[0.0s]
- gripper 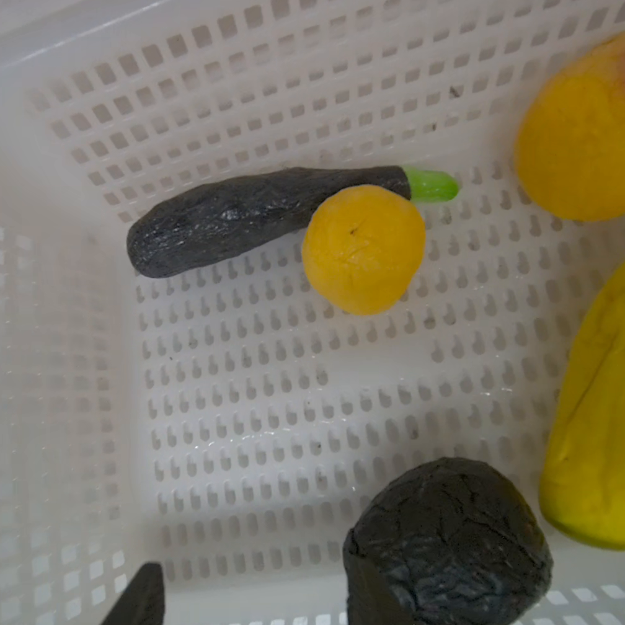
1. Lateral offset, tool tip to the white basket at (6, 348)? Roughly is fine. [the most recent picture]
10cm to the left
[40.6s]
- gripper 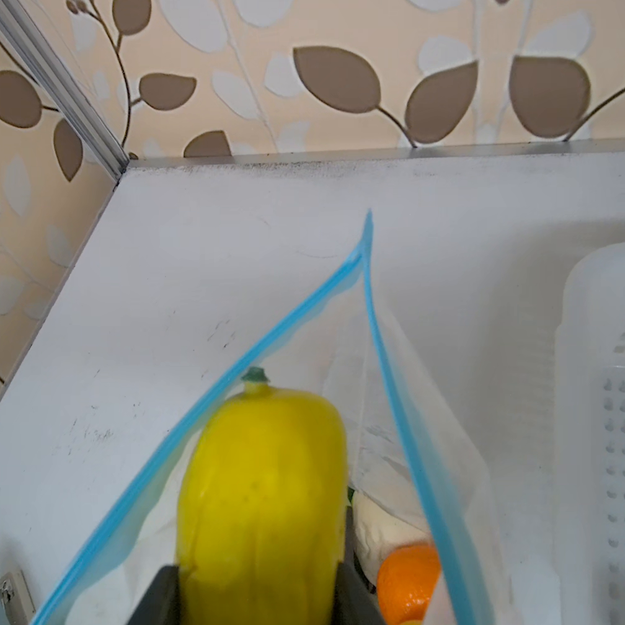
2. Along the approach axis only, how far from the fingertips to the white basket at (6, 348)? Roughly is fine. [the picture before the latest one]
around 10cm
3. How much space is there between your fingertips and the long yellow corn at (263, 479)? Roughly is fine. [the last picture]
around 3cm
